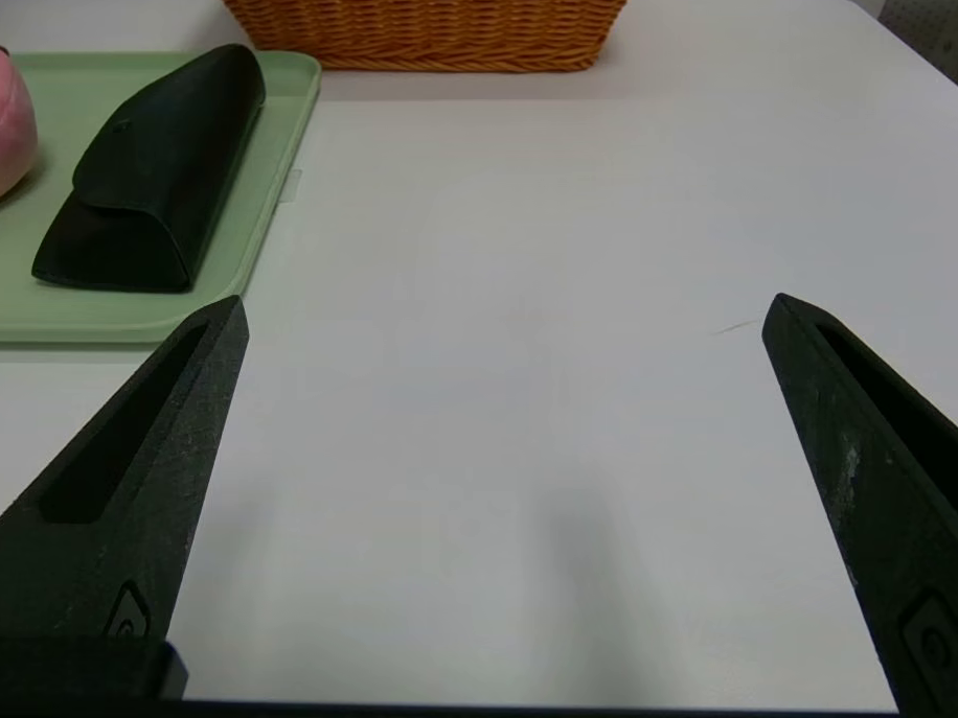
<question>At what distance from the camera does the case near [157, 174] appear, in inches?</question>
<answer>Maybe 11.1 in.</answer>
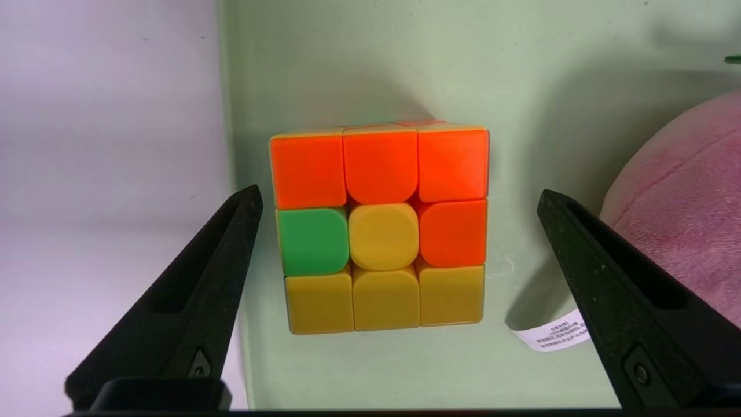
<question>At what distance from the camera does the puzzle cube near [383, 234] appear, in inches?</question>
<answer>Maybe 3.9 in.</answer>
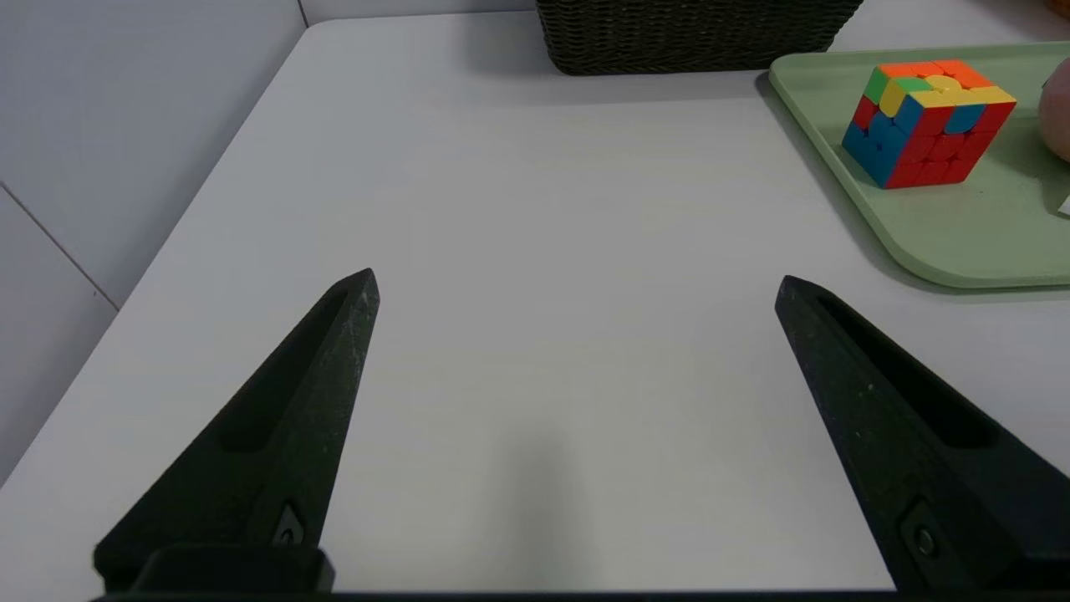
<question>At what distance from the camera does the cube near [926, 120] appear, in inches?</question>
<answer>Maybe 11.9 in.</answer>
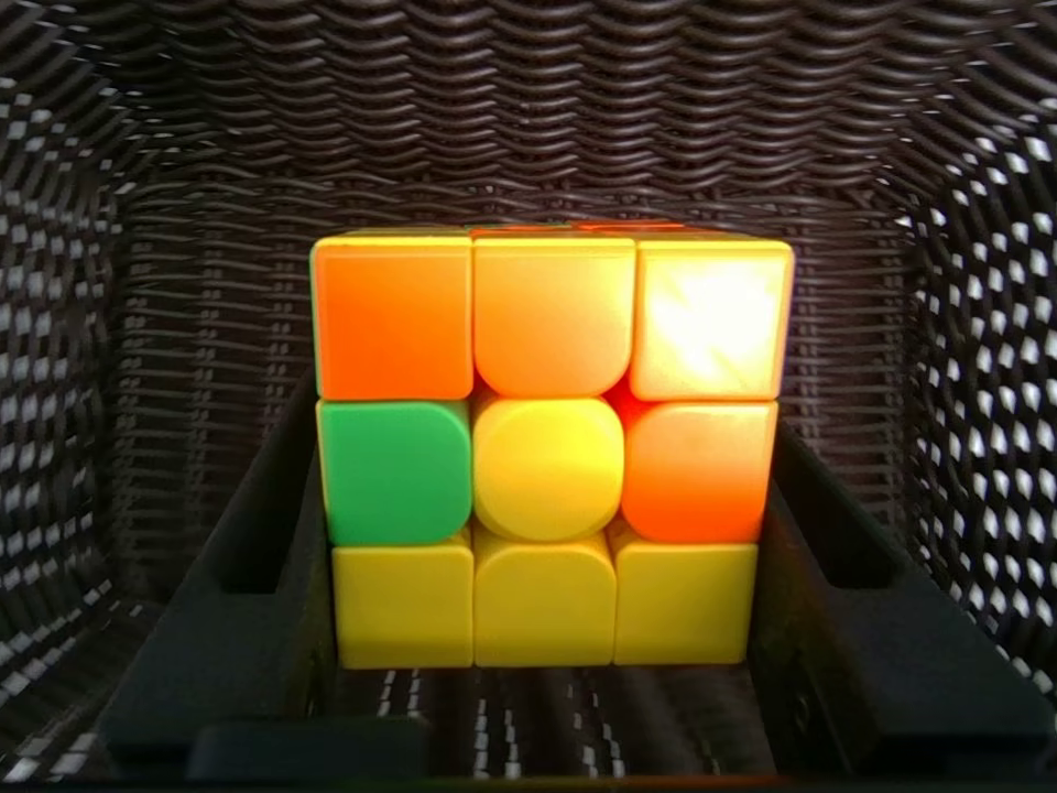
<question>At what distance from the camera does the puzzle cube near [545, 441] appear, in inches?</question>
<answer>Maybe 3.7 in.</answer>
